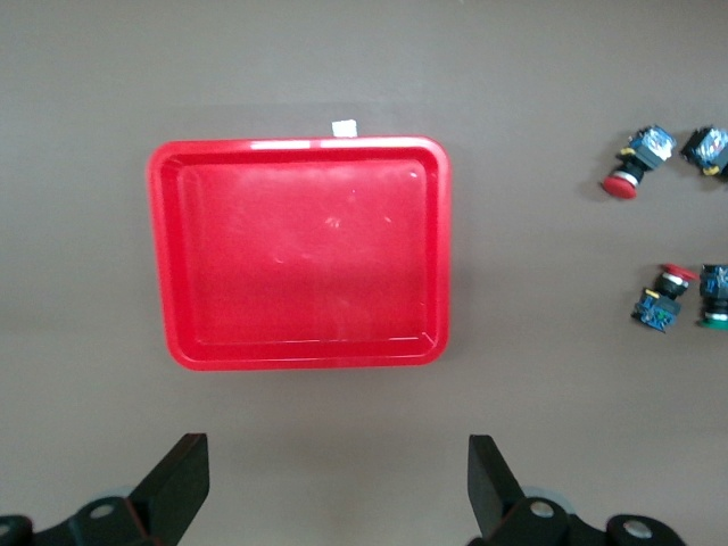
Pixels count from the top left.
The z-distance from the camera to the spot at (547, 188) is 51.6 cm.
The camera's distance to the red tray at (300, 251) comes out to 52.4 cm.
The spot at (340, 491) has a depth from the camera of 59.0 cm.
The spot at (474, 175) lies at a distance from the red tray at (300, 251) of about 22.2 cm.
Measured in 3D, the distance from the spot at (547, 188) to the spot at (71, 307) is 59.1 cm.
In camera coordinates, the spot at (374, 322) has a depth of 54.3 cm.
